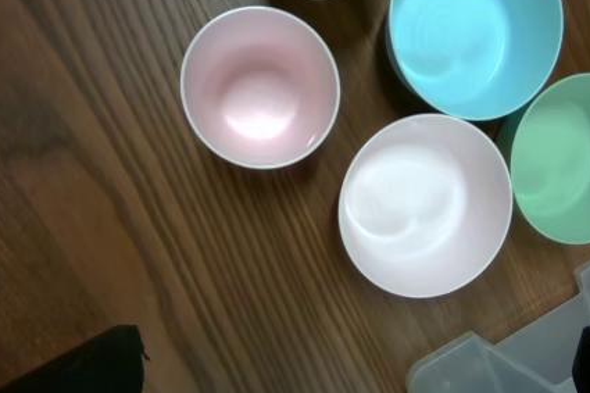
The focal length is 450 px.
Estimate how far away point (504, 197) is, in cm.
30.1
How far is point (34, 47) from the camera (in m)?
0.263
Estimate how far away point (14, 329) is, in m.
0.282
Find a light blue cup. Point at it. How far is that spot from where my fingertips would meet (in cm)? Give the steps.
Where the fingertips would meet: pixel (357, 348), depth ≈ 9.5 cm
Light blue cup: pixel (476, 20), depth ≈ 32.4 cm
Ahead = object depth − fingertip depth = 32.4 − 9.5 = 22.9 cm
Right of the fingertips ≈ 8.4 cm
Down from the fingertips ≈ -15.5 cm
Distance = √(ahead² + right² + down²) = √(22.9² + 8.4² + (-15.5)²) = 28.9 cm
